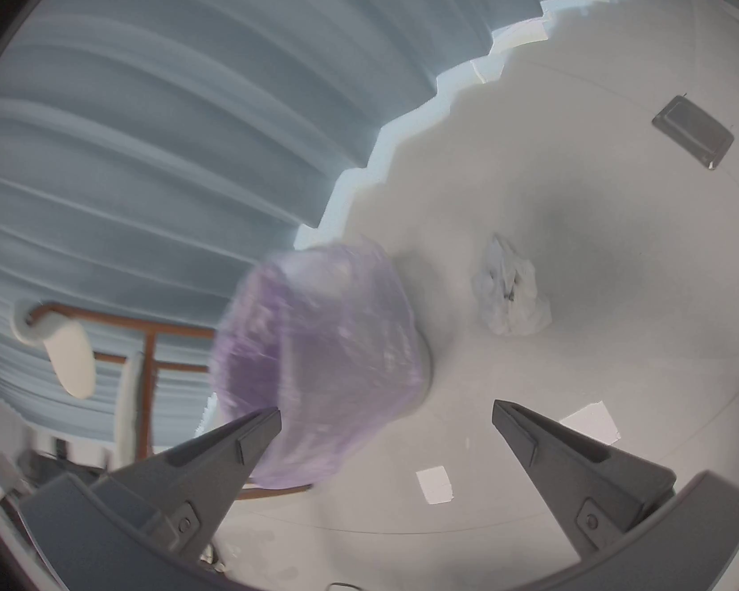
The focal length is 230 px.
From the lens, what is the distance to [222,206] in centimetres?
55.6

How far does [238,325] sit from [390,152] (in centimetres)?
48.0

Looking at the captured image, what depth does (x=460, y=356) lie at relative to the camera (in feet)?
0.978

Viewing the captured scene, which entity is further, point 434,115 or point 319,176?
point 319,176

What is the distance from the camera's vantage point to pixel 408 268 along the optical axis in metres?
0.397

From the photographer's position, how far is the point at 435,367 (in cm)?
32.5

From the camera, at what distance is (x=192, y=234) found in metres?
0.526

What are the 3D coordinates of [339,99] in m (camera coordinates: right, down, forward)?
(-0.076, -0.443, 0.429)

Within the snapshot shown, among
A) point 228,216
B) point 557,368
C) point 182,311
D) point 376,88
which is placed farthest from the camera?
point 182,311

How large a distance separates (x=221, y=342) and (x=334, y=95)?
535 millimetres

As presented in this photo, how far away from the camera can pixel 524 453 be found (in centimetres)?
6.3

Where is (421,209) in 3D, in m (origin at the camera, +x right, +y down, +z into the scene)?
(0.091, -0.154, 0.392)

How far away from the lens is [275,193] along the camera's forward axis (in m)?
0.520

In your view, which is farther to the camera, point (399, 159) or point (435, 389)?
point (399, 159)

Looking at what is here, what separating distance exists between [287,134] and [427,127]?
332 mm

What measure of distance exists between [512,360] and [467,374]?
65 millimetres

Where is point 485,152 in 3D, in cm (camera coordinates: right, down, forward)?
(18.4, -23.5, 31.1)

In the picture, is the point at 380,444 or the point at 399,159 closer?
the point at 380,444

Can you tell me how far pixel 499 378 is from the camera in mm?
246

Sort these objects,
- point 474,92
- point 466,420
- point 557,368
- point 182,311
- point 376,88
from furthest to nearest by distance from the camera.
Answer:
1. point 182,311
2. point 376,88
3. point 474,92
4. point 466,420
5. point 557,368

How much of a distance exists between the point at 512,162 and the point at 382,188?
0.916 feet

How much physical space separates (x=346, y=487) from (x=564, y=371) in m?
0.455

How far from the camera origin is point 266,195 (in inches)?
20.02
